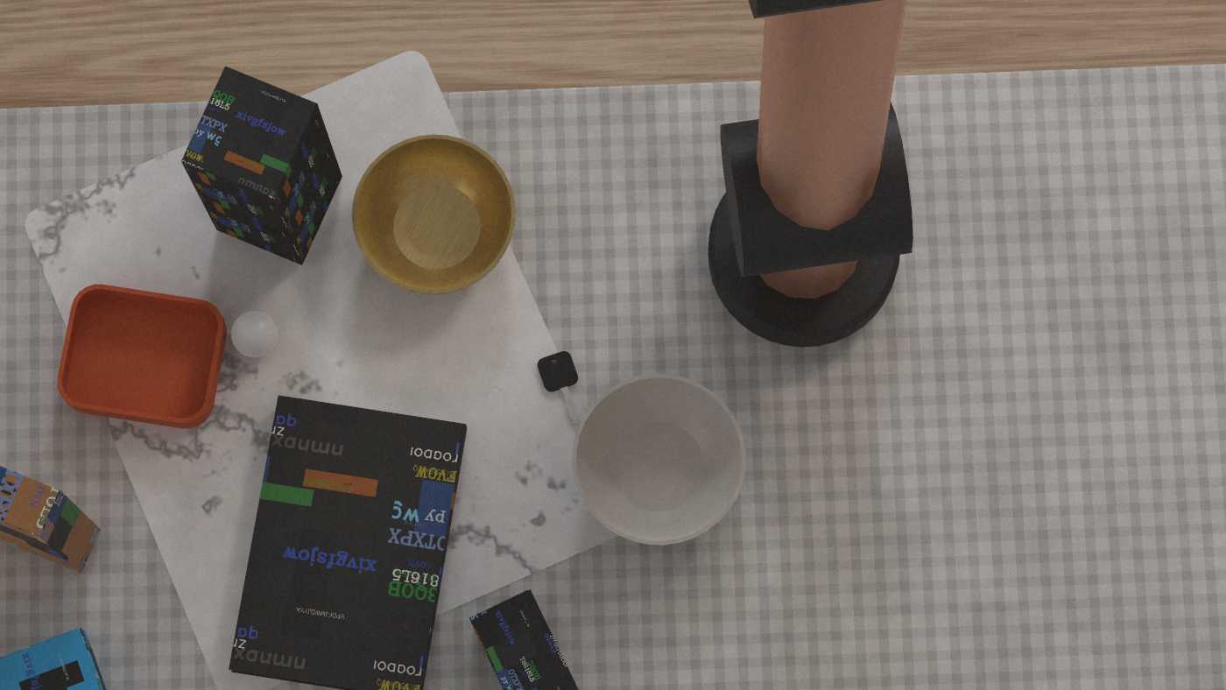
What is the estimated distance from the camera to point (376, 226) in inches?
98.04

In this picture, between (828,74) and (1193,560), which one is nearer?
(828,74)

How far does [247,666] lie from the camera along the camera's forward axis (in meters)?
2.422

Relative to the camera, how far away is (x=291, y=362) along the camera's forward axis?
248.5cm

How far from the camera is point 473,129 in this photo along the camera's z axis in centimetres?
252.0

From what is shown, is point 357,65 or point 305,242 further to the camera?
point 357,65

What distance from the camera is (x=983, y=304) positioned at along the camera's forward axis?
8.167ft

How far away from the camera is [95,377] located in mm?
2480

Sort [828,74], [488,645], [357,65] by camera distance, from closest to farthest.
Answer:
[828,74] → [488,645] → [357,65]

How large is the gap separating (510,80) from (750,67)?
244 millimetres

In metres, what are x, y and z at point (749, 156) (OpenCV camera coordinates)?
(0.091, -0.125, 2.261)

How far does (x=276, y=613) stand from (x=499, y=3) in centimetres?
118.5

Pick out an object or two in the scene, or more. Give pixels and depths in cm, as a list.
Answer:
- bowl (433, 214): 250.2 cm

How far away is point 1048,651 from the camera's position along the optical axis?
2436 millimetres

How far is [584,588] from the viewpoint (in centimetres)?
244.9

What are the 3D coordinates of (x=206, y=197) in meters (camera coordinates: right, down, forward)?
(-0.287, -0.104, 2.400)

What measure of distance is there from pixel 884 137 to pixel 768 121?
0.106 m

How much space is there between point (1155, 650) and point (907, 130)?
422mm
